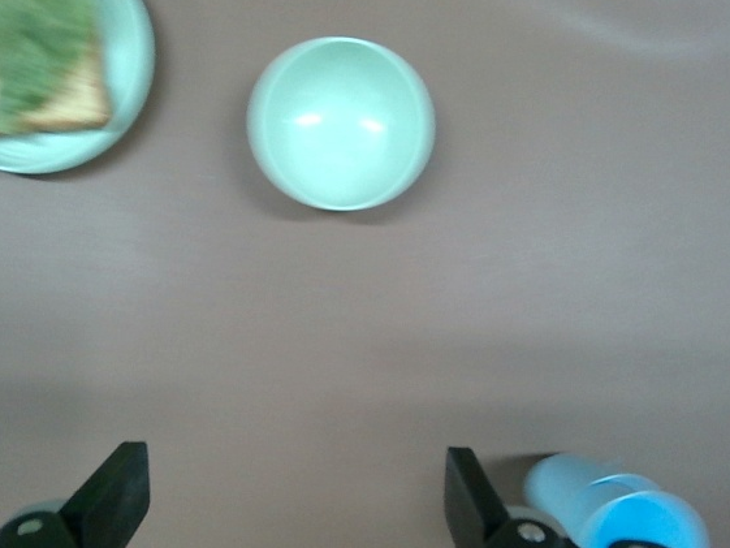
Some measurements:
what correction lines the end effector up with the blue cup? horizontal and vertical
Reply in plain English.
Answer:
The move is 20.0 centimeters right and 10.8 centimeters down.
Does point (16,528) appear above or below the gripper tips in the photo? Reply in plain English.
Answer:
In the photo, point (16,528) is below the gripper tips.
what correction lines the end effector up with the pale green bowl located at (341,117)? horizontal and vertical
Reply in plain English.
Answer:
The move is 2.0 centimeters right and 17.9 centimeters up.
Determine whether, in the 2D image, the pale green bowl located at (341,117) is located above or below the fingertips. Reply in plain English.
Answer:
In the 2D image, the pale green bowl located at (341,117) is above the fingertips.
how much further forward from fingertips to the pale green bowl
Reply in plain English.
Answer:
Approx. 28.3 centimeters.
